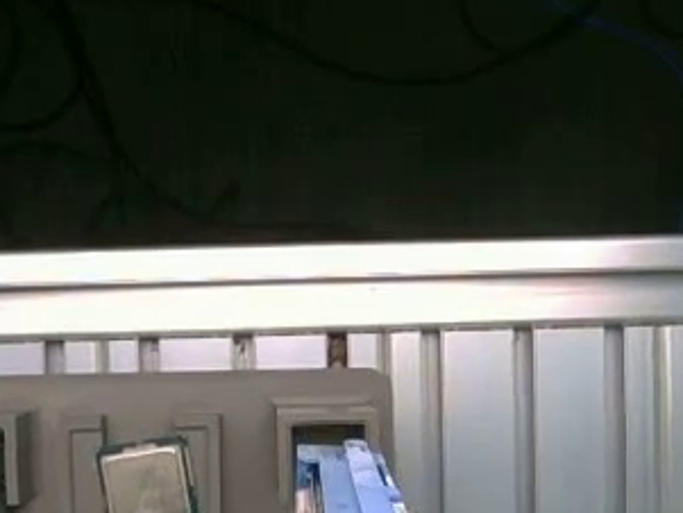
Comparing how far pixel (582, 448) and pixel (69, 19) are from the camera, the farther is pixel (69, 19).
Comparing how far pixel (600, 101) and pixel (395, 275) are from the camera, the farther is pixel (600, 101).
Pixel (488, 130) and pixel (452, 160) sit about 0.06 meters from each other.
